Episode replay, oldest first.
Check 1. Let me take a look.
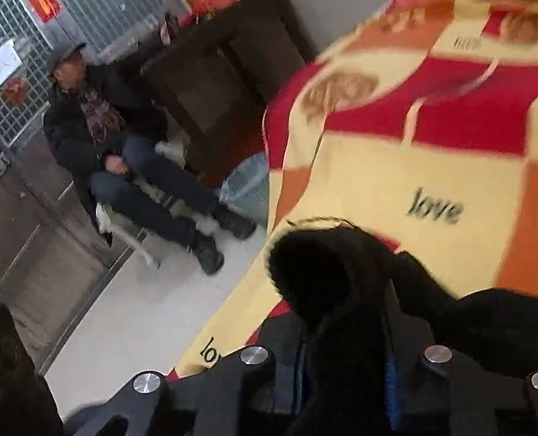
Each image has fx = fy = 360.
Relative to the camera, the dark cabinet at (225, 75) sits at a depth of 247.8 centimetres.
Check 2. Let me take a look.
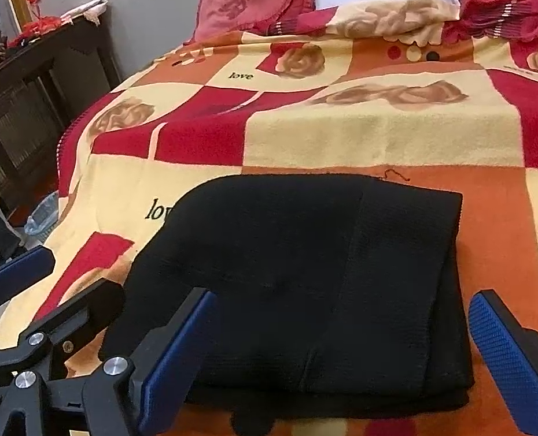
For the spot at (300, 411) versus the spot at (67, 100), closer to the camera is the spot at (300, 411).
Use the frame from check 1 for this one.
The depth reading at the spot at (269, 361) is 8.4 centimetres.
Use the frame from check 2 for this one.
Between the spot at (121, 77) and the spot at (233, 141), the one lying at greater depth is the spot at (121, 77).
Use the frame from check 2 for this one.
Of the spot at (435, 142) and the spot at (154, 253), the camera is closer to the spot at (154, 253).
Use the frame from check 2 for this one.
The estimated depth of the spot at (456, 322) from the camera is 14.4 centimetres.
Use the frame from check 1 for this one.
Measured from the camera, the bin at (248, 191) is 128.5 centimetres away.
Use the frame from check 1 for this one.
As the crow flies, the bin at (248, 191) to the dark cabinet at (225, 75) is 154.4 centimetres.
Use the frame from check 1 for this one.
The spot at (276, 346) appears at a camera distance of 9.5 centimetres.
